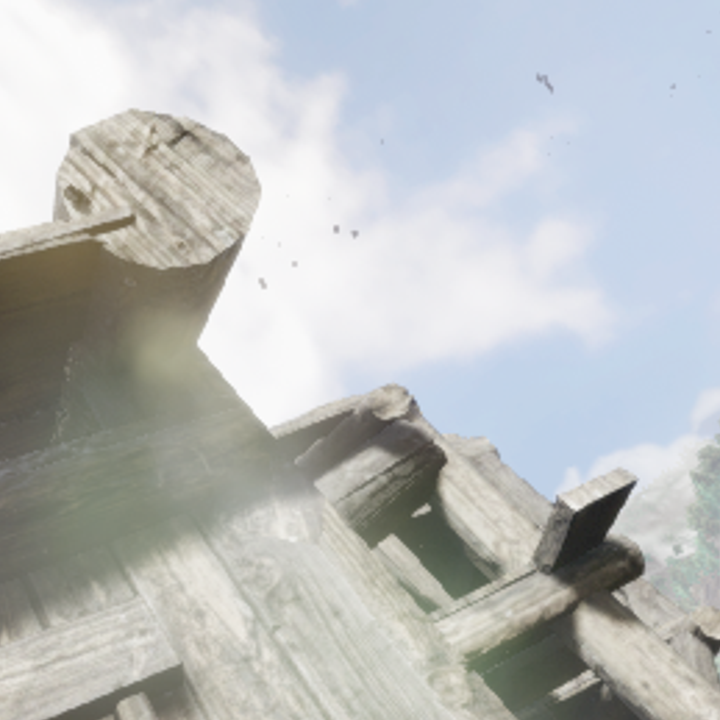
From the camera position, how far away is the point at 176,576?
7.31 ft

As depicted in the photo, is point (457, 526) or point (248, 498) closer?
point (248, 498)

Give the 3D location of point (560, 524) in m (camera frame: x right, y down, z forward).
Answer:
(1.07, 0.94, 5.18)

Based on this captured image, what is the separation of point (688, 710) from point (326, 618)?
3554 mm

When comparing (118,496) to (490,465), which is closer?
(118,496)

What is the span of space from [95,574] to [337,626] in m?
0.65

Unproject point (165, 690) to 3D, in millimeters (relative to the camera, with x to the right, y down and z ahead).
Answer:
(-453, 764, 1953)

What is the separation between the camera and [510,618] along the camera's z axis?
16.8 feet

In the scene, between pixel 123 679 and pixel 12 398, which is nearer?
pixel 123 679

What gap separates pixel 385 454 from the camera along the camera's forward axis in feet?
19.4

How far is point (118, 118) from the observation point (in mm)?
2486

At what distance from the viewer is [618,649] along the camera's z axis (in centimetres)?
518

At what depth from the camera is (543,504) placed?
9.05 metres

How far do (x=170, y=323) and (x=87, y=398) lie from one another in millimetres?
594

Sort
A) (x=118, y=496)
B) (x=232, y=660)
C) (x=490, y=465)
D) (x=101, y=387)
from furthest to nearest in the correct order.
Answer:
1. (x=490, y=465)
2. (x=101, y=387)
3. (x=118, y=496)
4. (x=232, y=660)

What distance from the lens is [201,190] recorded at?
243cm

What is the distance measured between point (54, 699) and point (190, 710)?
1.02 feet

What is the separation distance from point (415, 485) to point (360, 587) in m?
3.77

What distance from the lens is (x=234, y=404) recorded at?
261 centimetres

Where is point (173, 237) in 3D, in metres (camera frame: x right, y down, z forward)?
(-0.50, -0.32, 2.32)

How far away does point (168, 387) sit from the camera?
2.71 metres

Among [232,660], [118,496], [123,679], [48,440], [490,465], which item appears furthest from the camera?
[490,465]

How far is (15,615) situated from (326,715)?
2.68 feet
